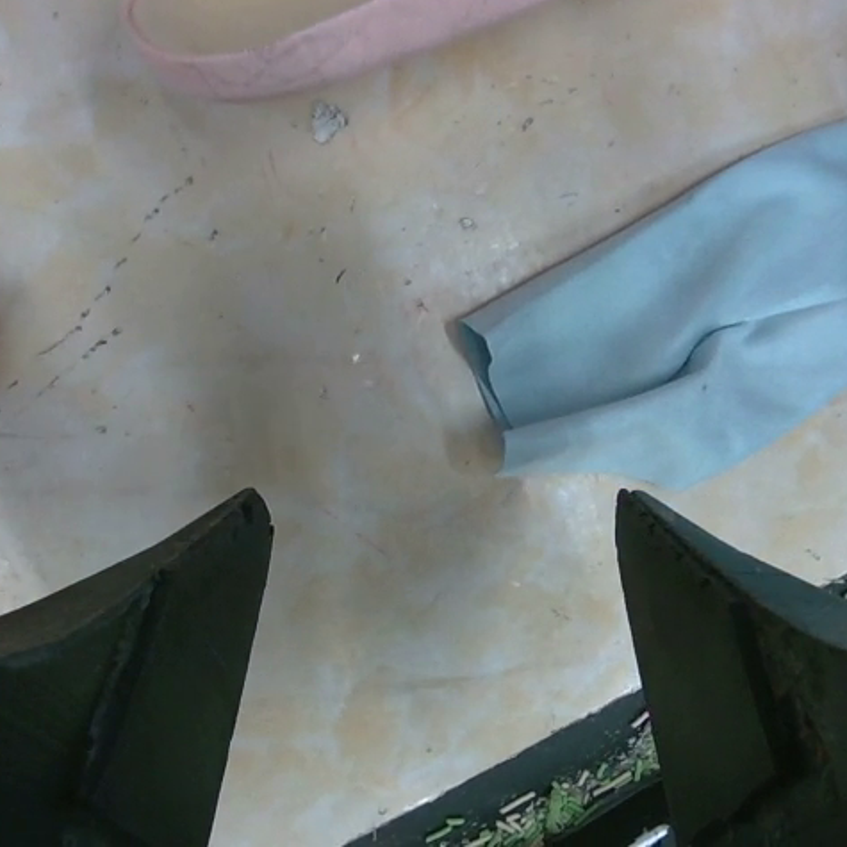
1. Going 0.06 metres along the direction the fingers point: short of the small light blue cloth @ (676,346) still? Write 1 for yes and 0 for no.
0
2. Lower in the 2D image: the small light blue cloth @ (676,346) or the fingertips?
the fingertips
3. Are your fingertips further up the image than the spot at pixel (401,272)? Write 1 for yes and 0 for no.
0
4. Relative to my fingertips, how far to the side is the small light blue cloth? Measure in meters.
right by 0.060
